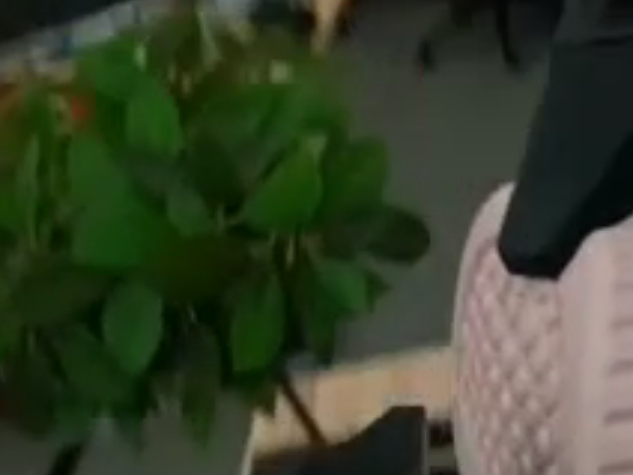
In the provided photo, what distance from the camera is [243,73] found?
45.2 cm

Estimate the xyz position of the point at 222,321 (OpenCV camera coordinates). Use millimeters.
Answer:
(-35, 34, 395)

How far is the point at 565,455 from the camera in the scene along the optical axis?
0.331ft

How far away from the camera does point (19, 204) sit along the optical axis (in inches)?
16.66

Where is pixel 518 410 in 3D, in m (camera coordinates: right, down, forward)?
(0.024, 0.020, 0.111)

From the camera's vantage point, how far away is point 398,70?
4.088m

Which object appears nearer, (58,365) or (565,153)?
(565,153)

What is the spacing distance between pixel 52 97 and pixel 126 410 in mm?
143

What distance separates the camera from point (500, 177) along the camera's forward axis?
9.910ft

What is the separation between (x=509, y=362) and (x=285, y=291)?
0.284 metres

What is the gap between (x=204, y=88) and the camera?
43.8cm

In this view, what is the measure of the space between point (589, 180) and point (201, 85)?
0.339 m

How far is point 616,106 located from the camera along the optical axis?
120 mm

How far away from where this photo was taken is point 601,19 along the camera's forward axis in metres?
0.133

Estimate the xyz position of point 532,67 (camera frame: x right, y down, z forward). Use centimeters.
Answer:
(83.9, -65.7, 368.4)

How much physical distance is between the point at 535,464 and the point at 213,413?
349 mm

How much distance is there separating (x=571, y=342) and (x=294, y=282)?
293mm

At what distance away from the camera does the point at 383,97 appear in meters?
3.909

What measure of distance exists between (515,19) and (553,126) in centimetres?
415.4

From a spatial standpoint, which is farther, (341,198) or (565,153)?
(341,198)
